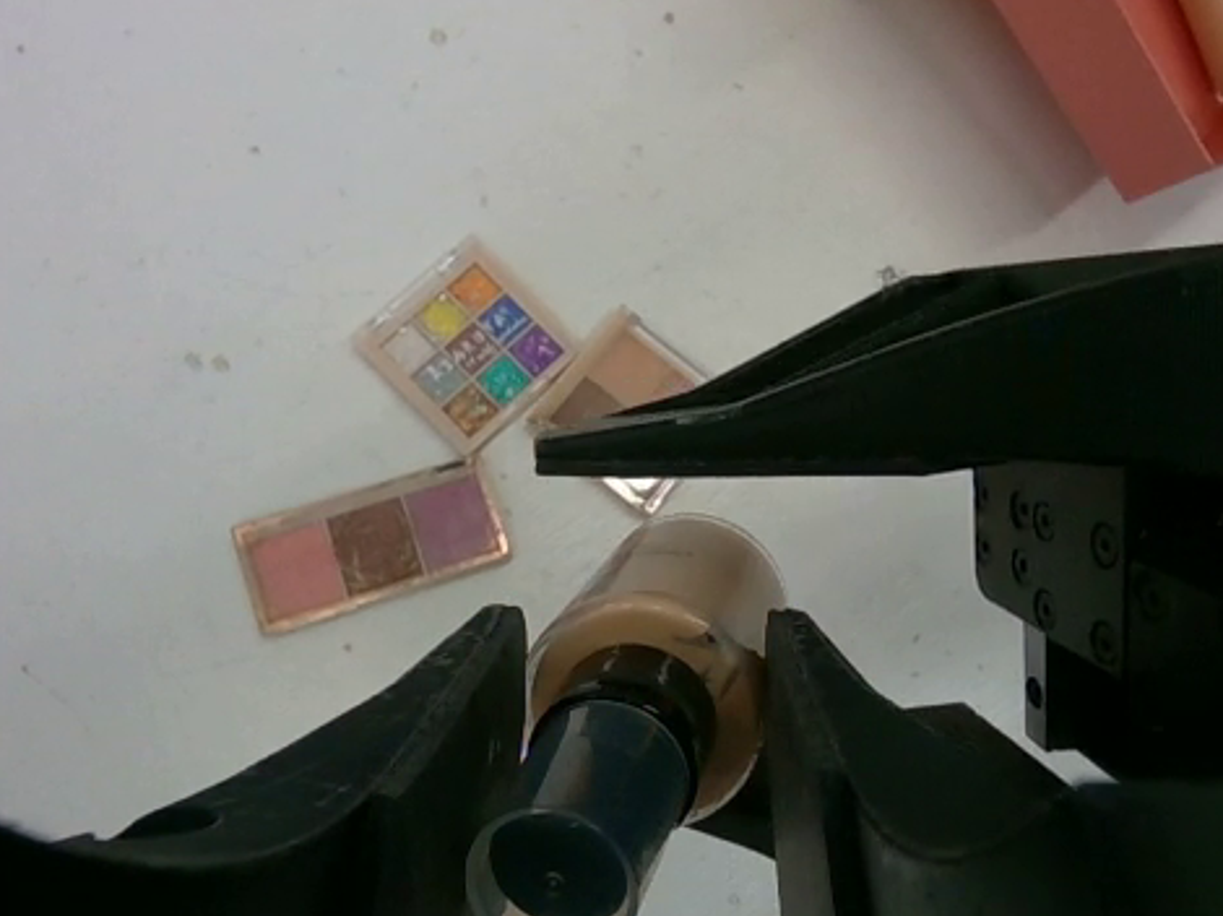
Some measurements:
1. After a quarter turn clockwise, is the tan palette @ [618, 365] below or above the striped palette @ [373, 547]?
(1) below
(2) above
(1)
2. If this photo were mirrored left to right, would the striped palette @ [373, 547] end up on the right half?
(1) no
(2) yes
(2)
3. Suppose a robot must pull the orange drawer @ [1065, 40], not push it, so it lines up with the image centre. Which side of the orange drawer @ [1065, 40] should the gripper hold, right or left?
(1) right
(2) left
(2)
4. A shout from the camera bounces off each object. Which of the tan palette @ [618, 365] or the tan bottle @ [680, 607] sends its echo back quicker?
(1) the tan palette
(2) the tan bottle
(2)
